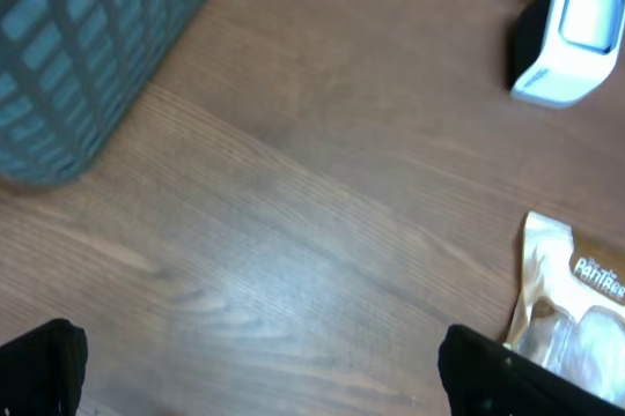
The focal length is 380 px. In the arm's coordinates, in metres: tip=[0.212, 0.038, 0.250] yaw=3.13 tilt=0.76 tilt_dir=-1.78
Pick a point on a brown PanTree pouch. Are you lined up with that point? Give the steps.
Brown PanTree pouch: at (571, 318)
Where the gripper would land if lowered straight down: (205, 324)
Gap right in the picture ~ 0.358 m
Gap up in the picture ~ 0.008 m
Picture right, in the arm's axes = (cos(yaw), sin(yaw)) = (cos(3.13), sin(3.13)) = (-1.000, 0.012)
Picture up, in the arm's axes = (-sin(yaw), cos(yaw)) = (-0.012, -1.000)
Move = gap right * picture right + gap up * picture up = 0.358 * (-1.000, 0.012) + 0.008 * (-0.012, -1.000) = (-0.358, -0.004) m
New position = tip + move = (0.212, 0.038) + (-0.358, -0.004) = (-0.146, 0.034) m
Length of the move = sqrt((-0.358)**2 + (-0.004)**2) = 0.358 m
Lined up (within 0.02 m)? 0.358 >= 0.02, so no
